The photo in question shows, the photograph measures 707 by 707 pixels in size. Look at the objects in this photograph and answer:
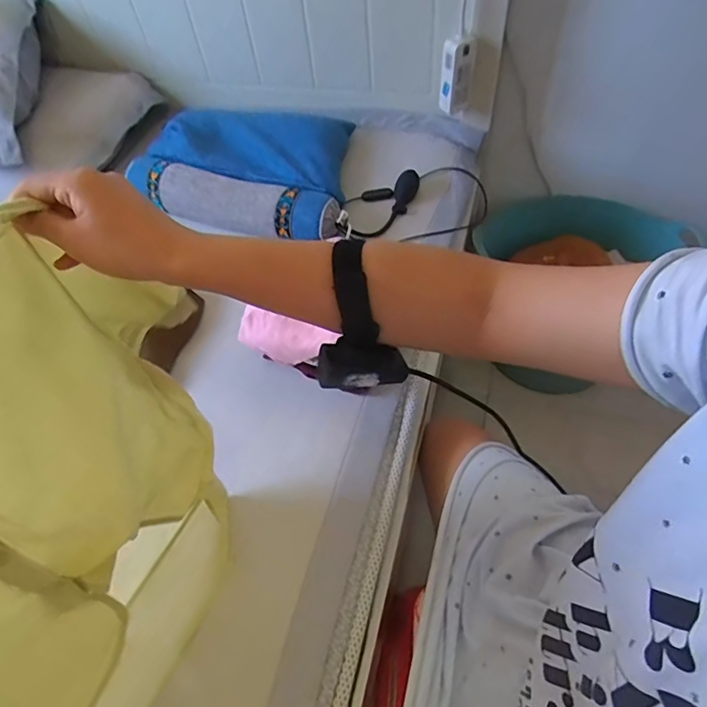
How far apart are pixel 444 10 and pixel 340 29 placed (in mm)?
202

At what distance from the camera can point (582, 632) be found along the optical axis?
1.050ft

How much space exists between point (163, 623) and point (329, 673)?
187 mm

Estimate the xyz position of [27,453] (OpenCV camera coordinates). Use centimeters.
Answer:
(-25.9, 8.0, 39.6)

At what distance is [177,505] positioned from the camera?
1.798 feet

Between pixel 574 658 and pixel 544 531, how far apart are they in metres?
0.20

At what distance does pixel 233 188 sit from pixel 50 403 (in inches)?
22.28

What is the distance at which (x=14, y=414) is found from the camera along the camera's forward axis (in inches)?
15.11

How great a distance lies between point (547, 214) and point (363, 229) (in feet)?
1.71

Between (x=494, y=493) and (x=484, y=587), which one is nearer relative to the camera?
(x=484, y=587)

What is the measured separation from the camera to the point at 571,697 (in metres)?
0.32

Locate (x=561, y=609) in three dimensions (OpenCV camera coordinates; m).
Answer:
(0.143, 0.176, 0.343)

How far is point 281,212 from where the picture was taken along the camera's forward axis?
2.737ft

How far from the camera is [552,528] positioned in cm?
51.8

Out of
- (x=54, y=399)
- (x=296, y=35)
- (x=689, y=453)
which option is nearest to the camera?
(x=689, y=453)

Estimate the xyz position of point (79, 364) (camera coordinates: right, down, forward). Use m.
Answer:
(-0.234, 0.009, 0.426)

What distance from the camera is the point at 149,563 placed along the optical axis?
0.56m

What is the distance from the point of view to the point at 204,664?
1.759 feet

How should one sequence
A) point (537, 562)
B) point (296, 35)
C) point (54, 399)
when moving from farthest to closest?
point (296, 35)
point (537, 562)
point (54, 399)

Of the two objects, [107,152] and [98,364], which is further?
[107,152]

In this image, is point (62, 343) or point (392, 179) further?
point (392, 179)

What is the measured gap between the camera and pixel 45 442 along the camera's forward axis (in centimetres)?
40.7

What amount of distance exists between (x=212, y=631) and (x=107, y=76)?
1.08m
